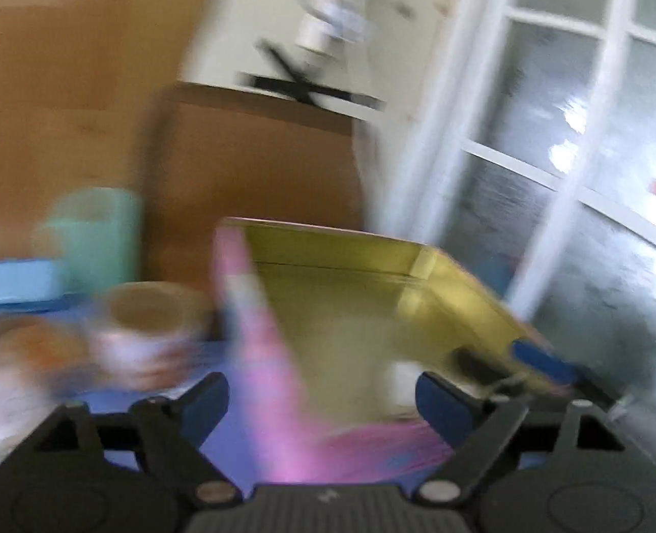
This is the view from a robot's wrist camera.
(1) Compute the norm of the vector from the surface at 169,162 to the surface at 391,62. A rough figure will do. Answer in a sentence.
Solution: The real-world distance between the surface at 169,162 and the surface at 391,62 is approximately 38 centimetres.
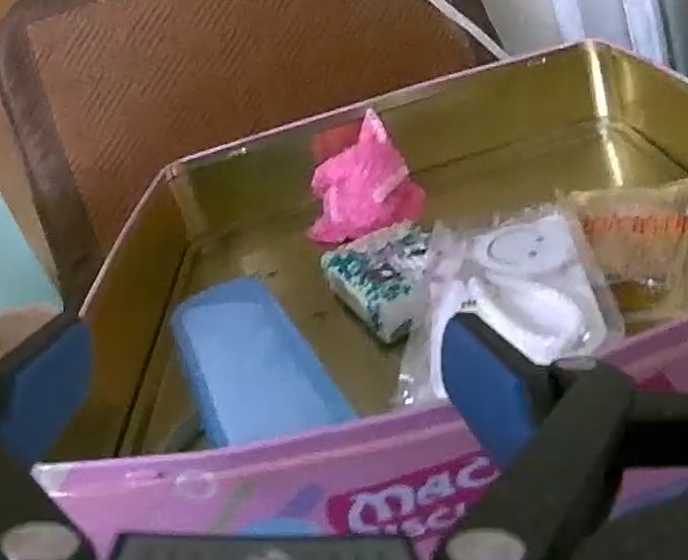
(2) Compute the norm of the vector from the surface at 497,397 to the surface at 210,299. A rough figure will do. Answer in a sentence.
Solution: The real-world distance between the surface at 497,397 and the surface at 210,299 is approximately 25 centimetres.
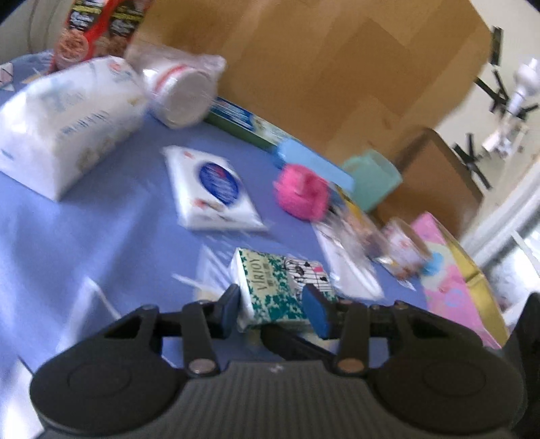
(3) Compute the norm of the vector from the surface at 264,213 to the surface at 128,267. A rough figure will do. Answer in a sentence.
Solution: The real-world distance between the surface at 264,213 and the surface at 128,267 is approximately 15 centimetres.
